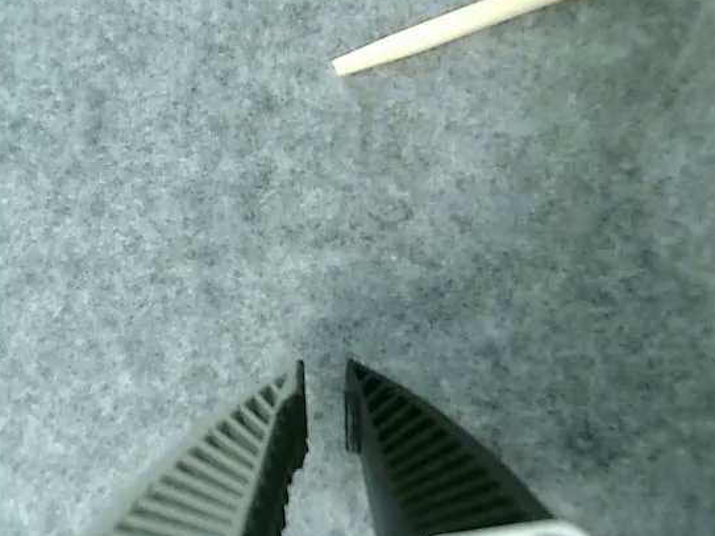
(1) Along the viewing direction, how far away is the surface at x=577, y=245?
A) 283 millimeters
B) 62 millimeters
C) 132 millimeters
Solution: C) 132 millimeters
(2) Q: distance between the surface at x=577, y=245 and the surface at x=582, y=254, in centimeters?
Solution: 0.2 centimeters
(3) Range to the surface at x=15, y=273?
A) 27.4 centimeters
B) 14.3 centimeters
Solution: B) 14.3 centimeters
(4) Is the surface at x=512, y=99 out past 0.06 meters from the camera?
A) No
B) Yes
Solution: B) Yes
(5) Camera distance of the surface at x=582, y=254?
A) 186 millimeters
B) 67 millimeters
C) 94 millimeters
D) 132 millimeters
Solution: D) 132 millimeters
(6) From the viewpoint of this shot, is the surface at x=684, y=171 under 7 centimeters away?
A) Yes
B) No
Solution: B) No
